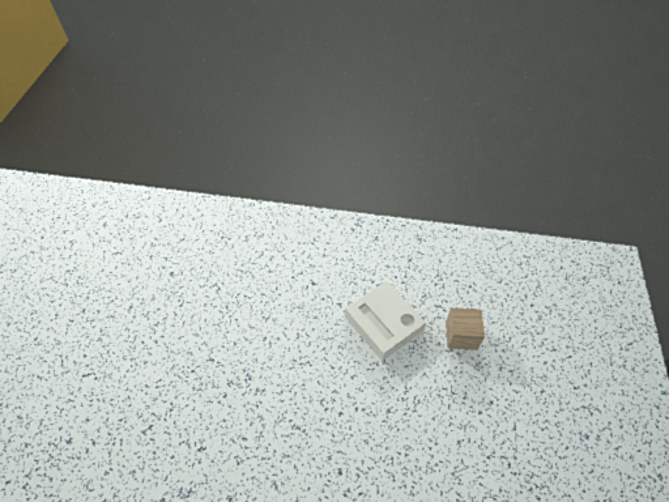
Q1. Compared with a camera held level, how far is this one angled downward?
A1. 55°

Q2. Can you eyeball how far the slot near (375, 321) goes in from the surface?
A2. 0.2 inches

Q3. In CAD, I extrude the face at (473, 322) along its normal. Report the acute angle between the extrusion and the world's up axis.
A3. 0°

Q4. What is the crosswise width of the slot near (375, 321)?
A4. 0.4 inches

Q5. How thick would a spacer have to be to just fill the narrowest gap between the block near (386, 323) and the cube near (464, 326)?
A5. 1.0 inches

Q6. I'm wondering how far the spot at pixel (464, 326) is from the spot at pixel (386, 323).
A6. 3.3 inches

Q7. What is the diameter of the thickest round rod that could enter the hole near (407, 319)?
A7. 0.6 inches

